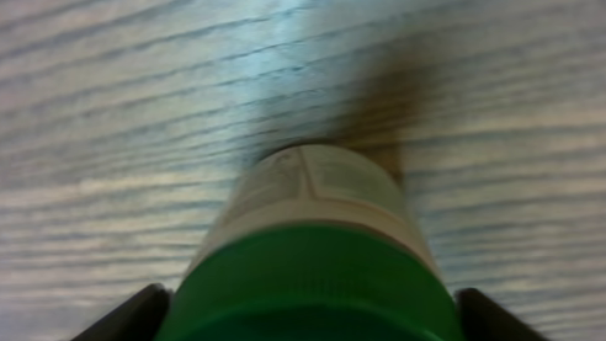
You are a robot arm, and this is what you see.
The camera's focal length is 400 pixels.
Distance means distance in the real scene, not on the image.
As the crow flies, the spot at <482, 300> to the spot at <163, 271> is 13 centimeters.
The spot at <163, 271> has a depth from the camera of 17 centimeters.
Of the spot at <169, 54> and the spot at <117, 220>, the one nearer the lens is the spot at <169, 54>.
